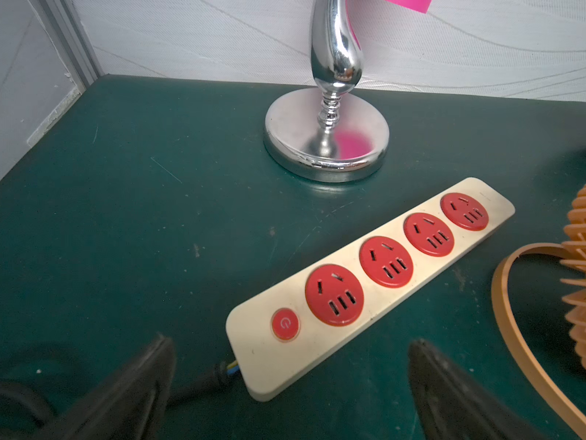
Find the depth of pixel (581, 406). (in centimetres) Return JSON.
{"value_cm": 15.2}

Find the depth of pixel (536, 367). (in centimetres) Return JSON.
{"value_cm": 15.3}

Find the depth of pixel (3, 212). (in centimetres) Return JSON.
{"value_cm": 20.3}

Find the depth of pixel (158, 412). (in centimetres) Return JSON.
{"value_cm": 9.0}

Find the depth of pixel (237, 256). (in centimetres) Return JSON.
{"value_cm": 19.6}

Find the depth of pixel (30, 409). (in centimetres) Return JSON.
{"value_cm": 13.0}

